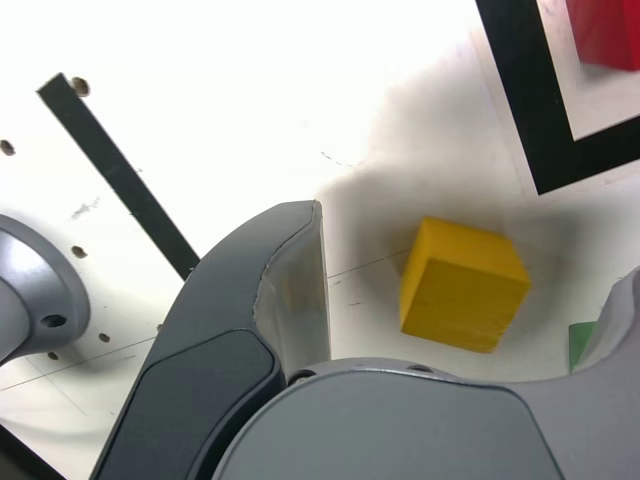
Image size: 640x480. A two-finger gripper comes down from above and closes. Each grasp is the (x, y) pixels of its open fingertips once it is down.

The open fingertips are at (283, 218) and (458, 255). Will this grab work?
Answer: No

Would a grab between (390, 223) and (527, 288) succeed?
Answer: Yes

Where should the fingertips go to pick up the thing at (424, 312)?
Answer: [[365, 251], [542, 289]]

